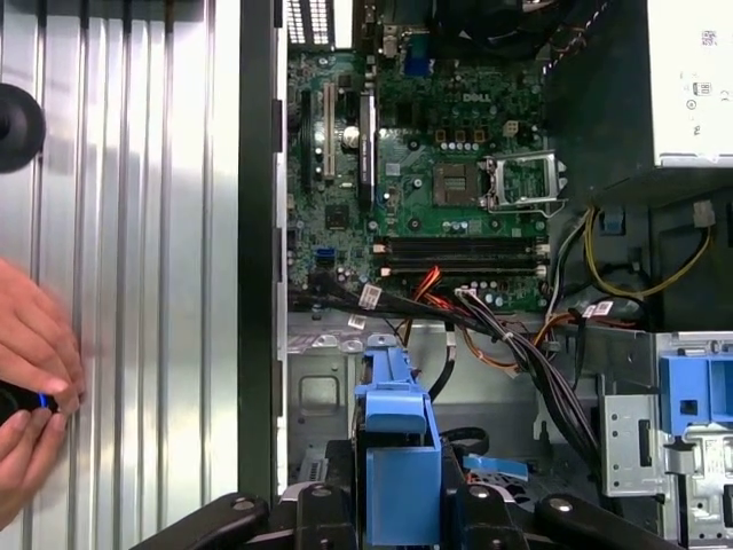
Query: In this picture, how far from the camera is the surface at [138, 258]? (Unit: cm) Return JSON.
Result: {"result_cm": 42.4}
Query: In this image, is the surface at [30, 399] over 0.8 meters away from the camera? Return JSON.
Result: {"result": false}
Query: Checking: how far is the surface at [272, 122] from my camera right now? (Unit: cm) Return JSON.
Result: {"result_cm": 26.0}
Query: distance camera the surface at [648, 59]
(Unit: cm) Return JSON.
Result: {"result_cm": 29.6}
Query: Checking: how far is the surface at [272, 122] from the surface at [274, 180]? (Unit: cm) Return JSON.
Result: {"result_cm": 3.4}
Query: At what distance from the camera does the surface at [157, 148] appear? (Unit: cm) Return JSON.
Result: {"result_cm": 43.1}
